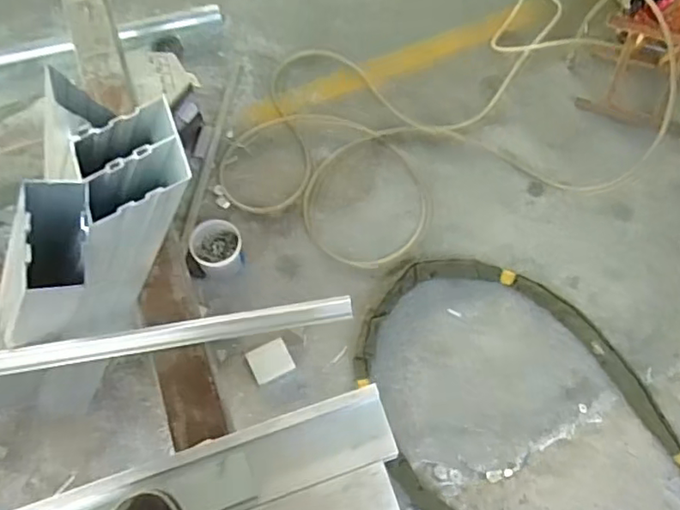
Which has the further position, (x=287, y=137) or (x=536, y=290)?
(x=287, y=137)

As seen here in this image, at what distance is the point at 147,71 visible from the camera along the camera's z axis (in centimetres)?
154.0

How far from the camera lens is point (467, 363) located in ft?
4.479

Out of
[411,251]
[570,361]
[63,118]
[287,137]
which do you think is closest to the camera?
[63,118]

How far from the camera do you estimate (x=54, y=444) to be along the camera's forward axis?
132.9 cm

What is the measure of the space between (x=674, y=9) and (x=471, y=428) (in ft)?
3.780

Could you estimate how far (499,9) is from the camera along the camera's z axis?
1962 mm

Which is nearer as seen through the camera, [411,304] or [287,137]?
[411,304]

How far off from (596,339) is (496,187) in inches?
18.25

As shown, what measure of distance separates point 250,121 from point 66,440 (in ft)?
3.104

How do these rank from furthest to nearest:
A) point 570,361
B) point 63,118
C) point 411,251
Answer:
1. point 411,251
2. point 570,361
3. point 63,118

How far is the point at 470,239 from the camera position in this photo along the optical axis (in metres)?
1.530

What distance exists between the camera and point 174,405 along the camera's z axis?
0.897m

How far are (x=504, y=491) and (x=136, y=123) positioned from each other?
1.019 m

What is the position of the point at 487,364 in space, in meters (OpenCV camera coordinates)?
(0.346, 0.257, 1.361)

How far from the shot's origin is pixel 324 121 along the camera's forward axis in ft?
5.615

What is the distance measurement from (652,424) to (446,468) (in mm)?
484

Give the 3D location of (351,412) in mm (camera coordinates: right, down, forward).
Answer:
(16, 206, 771)

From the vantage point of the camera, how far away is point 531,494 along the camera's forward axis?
1.236m

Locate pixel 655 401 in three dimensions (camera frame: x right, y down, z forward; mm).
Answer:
(732, 340, 1319)

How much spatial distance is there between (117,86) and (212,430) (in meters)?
0.693

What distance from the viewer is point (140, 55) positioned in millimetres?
1541

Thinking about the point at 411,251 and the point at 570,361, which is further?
the point at 411,251
